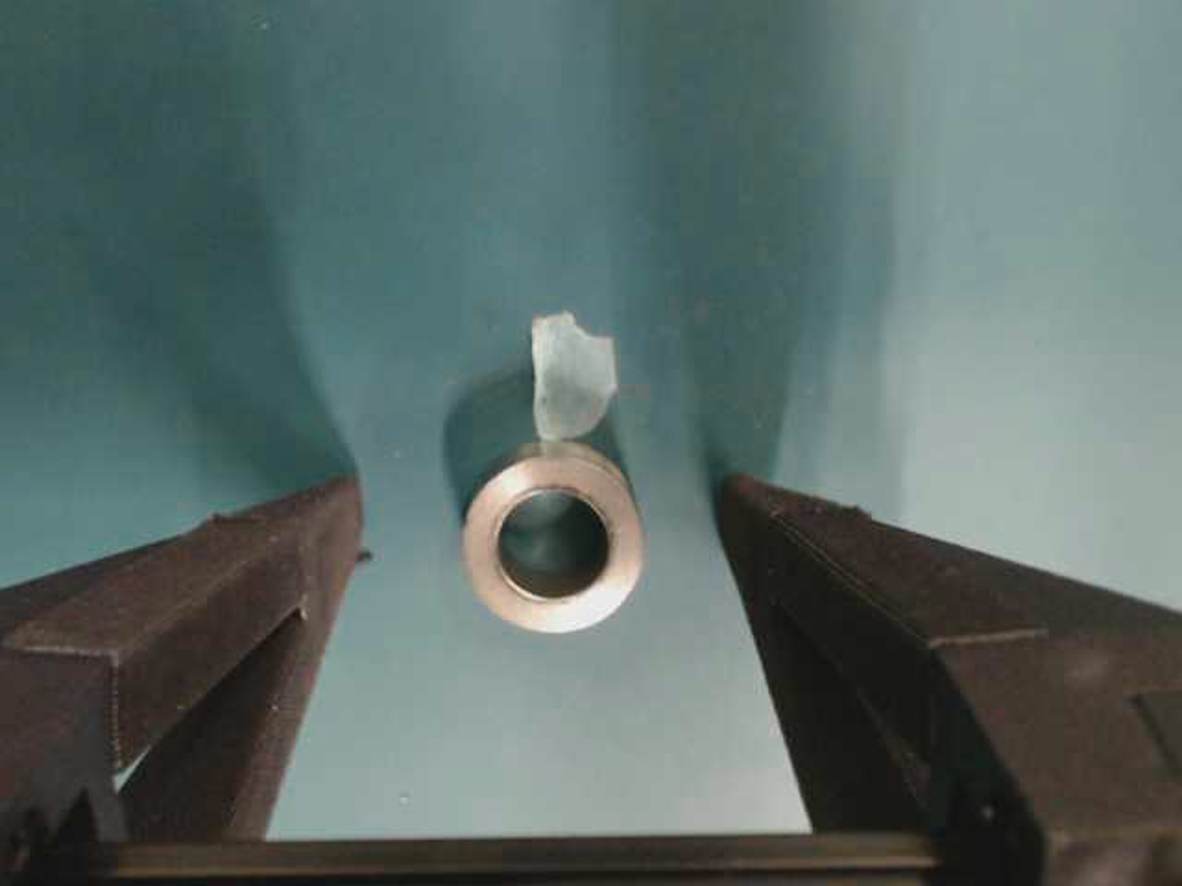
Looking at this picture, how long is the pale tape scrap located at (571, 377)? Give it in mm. 15
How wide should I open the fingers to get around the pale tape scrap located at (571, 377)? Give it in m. 0.010
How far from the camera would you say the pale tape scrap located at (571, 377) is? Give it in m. 0.147
